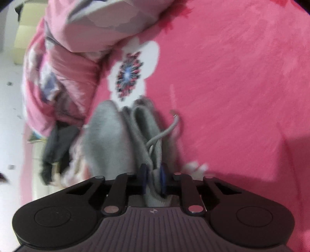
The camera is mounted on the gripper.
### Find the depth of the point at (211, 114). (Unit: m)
That's 0.156 m.

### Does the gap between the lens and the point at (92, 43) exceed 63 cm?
no

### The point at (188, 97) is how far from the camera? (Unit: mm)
I'd estimate 188 mm.

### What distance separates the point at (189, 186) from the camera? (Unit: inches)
About 3.0 in from the camera.

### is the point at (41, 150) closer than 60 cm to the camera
no

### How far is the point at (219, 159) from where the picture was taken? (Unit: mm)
The depth is 140 mm.

